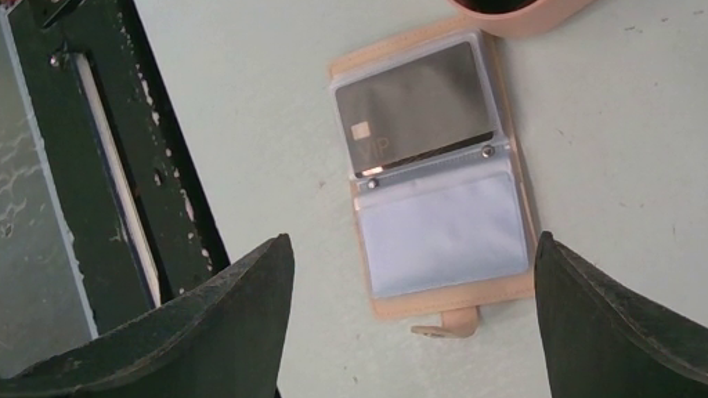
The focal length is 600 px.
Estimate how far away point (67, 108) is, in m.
0.475
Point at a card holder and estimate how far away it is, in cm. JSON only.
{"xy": [419, 97], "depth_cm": 32.6}
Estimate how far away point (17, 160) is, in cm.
50.0
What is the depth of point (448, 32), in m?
0.334
